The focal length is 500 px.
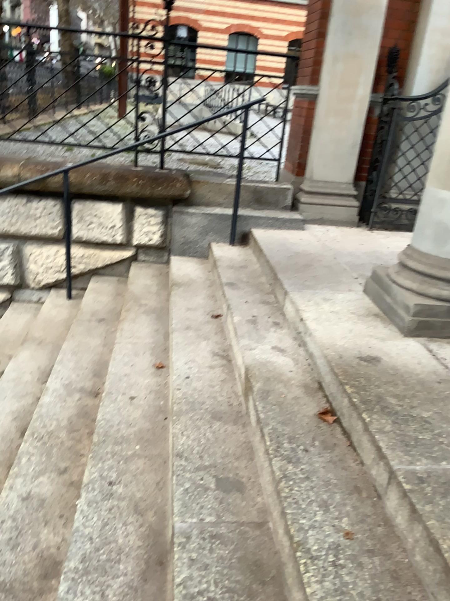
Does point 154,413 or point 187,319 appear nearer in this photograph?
point 154,413

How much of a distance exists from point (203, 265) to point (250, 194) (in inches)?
33.3

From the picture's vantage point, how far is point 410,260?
2.48 metres

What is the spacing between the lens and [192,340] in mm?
2742

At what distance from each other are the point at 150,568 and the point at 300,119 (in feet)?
12.6

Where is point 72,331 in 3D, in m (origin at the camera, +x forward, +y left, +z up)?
(3.44, 1.05, -0.26)

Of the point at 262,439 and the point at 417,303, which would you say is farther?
the point at 417,303

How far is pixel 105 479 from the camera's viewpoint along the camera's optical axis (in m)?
1.91

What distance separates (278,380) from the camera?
2168 mm

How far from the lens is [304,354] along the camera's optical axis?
7.91 ft

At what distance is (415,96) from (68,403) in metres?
3.66

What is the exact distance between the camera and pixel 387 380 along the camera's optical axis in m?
1.97

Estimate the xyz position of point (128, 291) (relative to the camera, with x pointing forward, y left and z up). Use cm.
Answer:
(376, 72, 2)

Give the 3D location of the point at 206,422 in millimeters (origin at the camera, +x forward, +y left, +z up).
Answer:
(2062, 74, -534)

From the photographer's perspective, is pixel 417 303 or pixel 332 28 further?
pixel 332 28

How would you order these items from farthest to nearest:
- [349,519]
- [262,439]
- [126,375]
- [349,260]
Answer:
1. [349,260]
2. [126,375]
3. [262,439]
4. [349,519]

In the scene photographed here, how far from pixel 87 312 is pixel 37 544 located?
82.5 inches

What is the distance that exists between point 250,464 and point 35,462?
1009mm

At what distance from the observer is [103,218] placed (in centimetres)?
419

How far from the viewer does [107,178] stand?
4035 millimetres

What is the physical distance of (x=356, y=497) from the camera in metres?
1.56

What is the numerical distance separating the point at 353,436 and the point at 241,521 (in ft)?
1.62

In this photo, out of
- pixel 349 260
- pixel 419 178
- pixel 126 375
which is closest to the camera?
pixel 126 375
